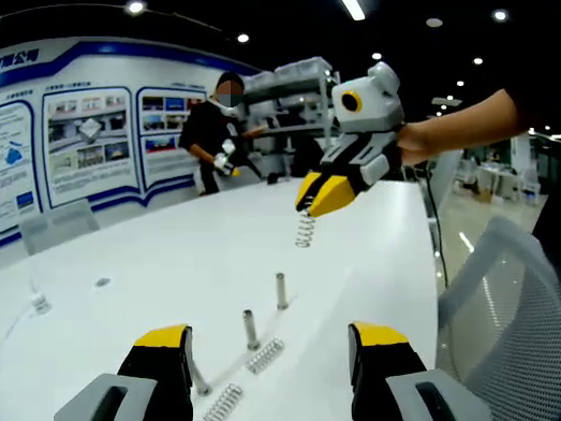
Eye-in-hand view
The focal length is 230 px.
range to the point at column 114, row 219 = 1.77 m
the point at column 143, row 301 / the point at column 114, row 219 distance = 1.98 m
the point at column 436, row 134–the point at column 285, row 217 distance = 0.59 m
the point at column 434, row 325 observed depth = 0.23 m
